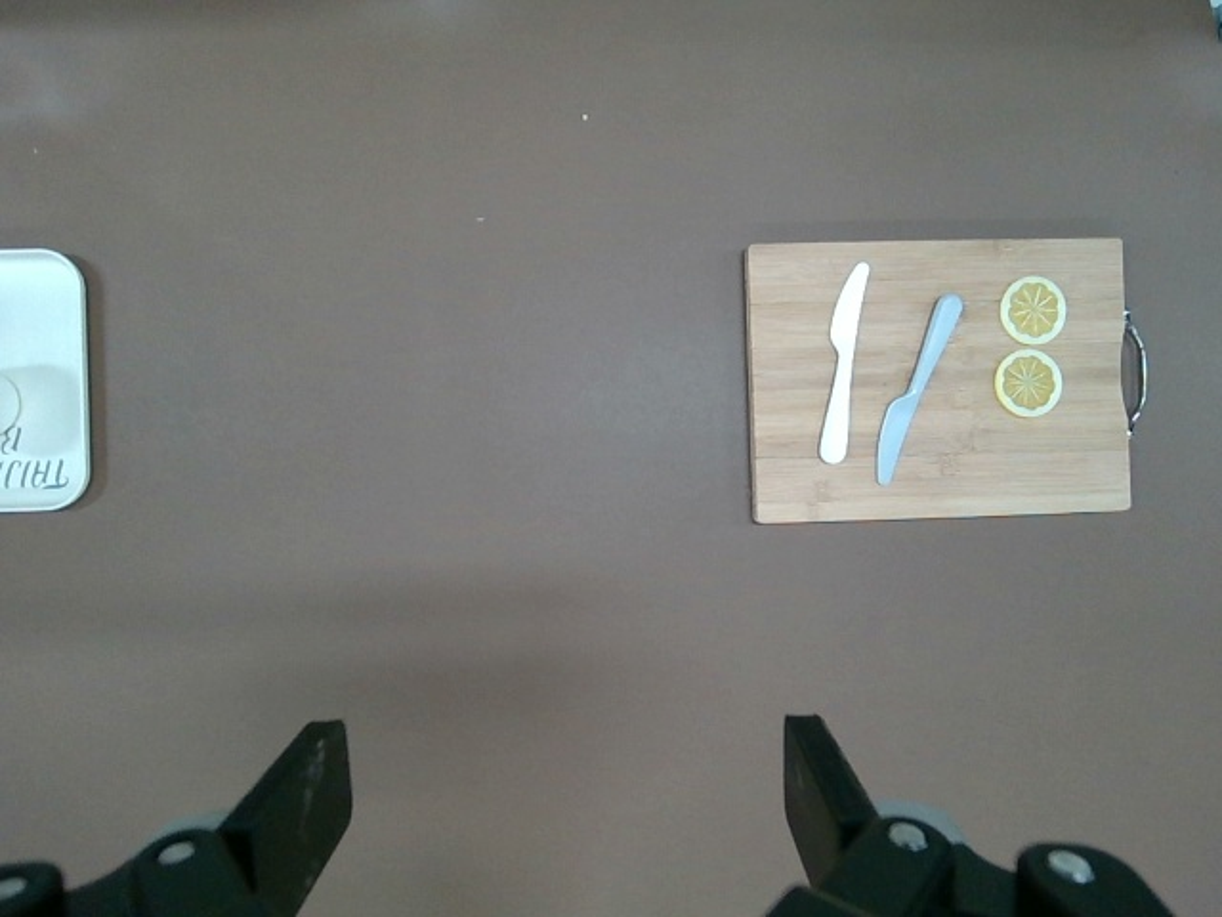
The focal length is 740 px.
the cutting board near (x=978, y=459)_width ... 32.3 centimetres
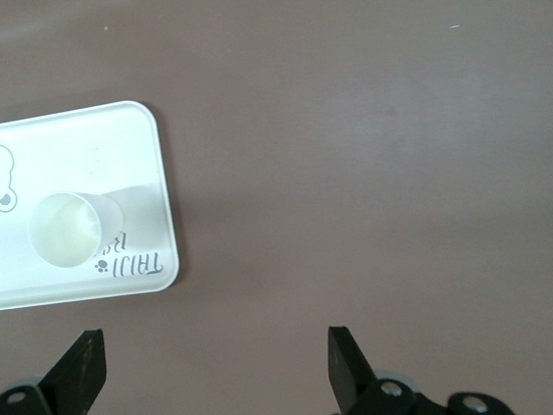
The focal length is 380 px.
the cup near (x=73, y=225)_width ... 9.3 centimetres
